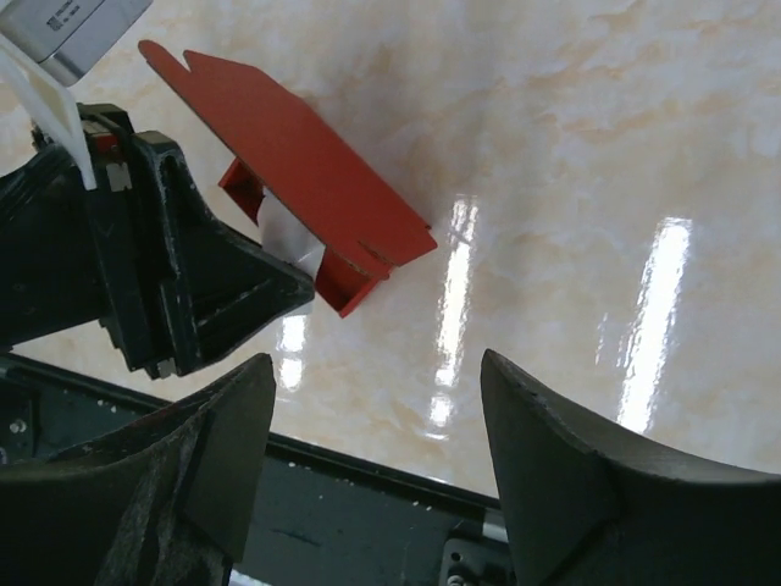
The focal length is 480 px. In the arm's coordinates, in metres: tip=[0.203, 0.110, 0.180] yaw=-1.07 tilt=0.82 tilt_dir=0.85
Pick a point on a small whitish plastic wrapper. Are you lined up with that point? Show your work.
Small whitish plastic wrapper: pixel (286, 238)
Going straight down, the gripper lands at: (473, 299)
Offset right in the picture ≈ -0.077 m
Offset up in the picture ≈ 0.038 m
Picture right, in the arm's axes = (cos(yaw), sin(yaw)) = (cos(-1.07), sin(-1.07)) = (0.480, -0.877)
Picture up, in the arm's axes = (-sin(yaw), cos(yaw)) = (0.877, 0.480)
Move = offset right × picture right + offset up × picture up = -0.077 × (0.480, -0.877) + 0.038 × (0.877, 0.480) = (-0.004, 0.086) m
Target = tip + move = (0.203, 0.110) + (-0.004, 0.086) = (0.199, 0.196) m
Length of the move = √((-0.004)² + 0.086²) = 0.086 m
Lined up (within 0.02 m)? 0.086 ≥ 0.02, so no
